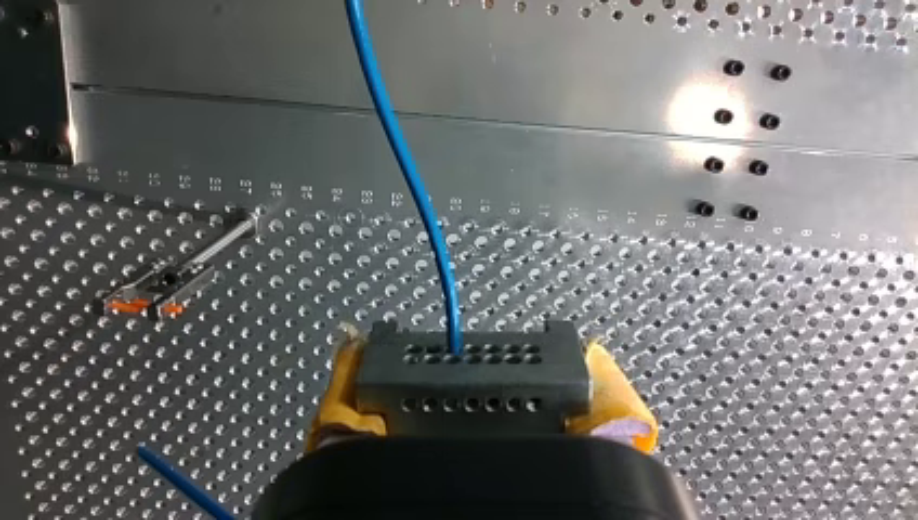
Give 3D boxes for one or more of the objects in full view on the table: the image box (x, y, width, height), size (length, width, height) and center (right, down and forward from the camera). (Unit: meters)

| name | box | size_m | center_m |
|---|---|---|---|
| metal clamp with orange tips | [93, 210, 165, 111] | [0.059, 0.025, 0.164] | [-0.154, 0.005, 0.366] |

